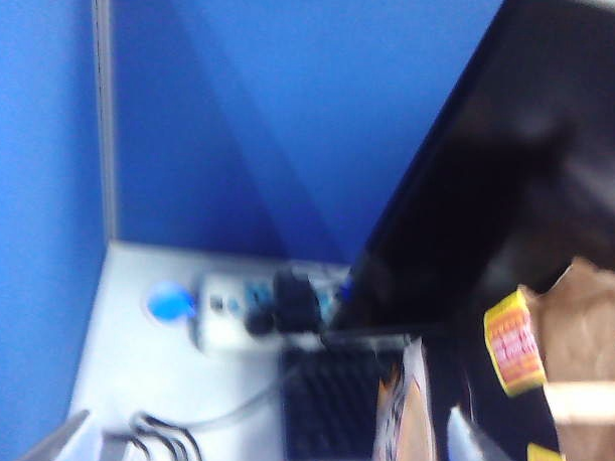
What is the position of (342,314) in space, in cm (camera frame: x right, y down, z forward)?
(3.5, 8.3, 45.0)

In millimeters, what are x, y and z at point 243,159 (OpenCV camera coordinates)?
(-77, -85, 548)

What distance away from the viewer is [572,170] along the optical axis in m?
0.351

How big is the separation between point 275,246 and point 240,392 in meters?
0.212

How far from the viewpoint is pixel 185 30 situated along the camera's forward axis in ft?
1.429

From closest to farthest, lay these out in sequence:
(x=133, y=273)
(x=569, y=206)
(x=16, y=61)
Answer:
(x=16, y=61)
(x=569, y=206)
(x=133, y=273)

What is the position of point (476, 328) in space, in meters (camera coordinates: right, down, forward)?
(0.158, 0.092, 0.426)

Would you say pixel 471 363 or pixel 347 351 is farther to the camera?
pixel 347 351

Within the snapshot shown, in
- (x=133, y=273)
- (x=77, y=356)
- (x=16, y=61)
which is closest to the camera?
(x=16, y=61)

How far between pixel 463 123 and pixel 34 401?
0.395 metres

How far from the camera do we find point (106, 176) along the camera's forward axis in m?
0.545

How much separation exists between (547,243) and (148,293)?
47.6cm

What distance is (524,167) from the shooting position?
34.4cm

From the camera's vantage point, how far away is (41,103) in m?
0.318

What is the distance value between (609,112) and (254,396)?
46.4 cm

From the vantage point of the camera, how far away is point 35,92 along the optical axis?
30.2 cm

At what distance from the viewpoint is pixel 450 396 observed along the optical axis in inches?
17.10

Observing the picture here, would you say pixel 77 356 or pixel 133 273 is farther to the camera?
pixel 133 273

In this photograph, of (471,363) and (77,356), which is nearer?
(471,363)

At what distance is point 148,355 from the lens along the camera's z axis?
555mm

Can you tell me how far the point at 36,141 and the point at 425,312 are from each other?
1.220 ft

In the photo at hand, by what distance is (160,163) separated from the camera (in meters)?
0.539

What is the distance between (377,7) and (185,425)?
0.482 metres
